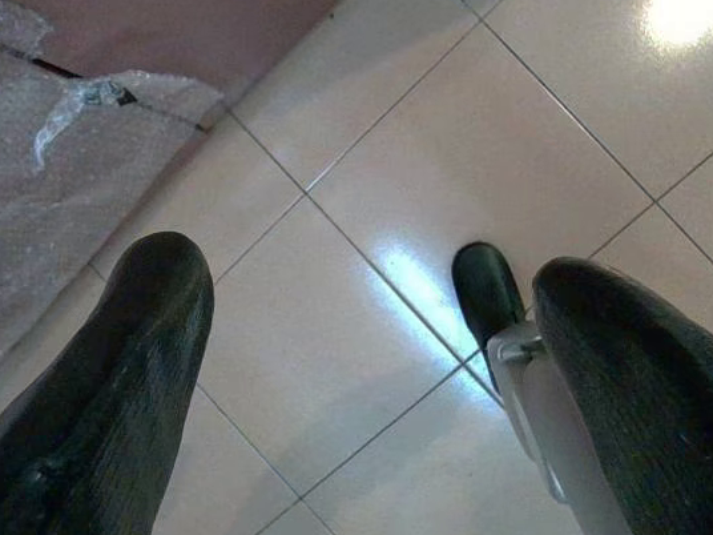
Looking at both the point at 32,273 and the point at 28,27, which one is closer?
the point at 28,27

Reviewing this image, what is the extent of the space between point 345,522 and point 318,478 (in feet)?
0.229

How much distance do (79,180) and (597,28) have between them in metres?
0.561

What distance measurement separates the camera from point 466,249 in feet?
2.132

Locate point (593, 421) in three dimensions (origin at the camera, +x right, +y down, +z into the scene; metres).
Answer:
(0.038, 0.025, 0.088)

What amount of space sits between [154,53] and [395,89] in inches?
12.28

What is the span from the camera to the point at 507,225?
64.5 cm

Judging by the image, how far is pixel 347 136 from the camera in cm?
66.8

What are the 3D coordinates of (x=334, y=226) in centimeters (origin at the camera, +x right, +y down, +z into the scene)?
(-2.8, -5.1, 67.9)

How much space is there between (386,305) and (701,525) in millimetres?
617

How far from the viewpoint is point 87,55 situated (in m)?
0.359

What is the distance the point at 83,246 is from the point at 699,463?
2.080 feet

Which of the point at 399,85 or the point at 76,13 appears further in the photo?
the point at 399,85

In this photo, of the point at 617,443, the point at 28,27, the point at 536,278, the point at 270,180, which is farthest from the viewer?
the point at 270,180

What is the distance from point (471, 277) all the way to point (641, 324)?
57.1 centimetres

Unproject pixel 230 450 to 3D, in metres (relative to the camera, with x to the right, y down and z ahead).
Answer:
(-0.173, 0.251, 0.744)

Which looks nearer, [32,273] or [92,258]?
[32,273]

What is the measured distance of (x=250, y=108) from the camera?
2.203 ft

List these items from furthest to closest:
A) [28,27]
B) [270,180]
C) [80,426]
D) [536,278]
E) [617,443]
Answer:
[270,180]
[28,27]
[536,278]
[617,443]
[80,426]

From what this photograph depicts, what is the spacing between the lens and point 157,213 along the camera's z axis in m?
0.722

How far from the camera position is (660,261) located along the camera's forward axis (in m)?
0.630

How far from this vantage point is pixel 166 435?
8.0 centimetres

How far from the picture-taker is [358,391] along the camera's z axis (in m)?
0.701
